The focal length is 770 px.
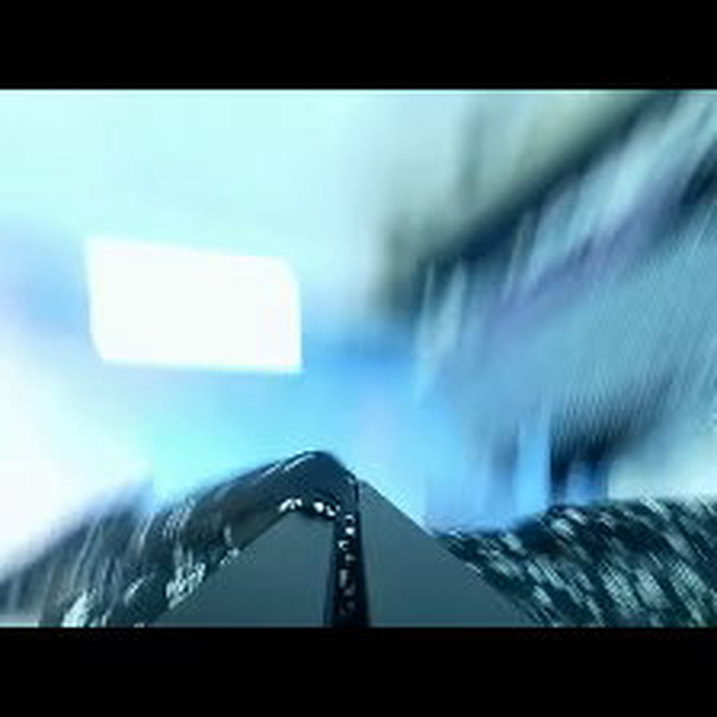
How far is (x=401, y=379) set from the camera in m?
1.024
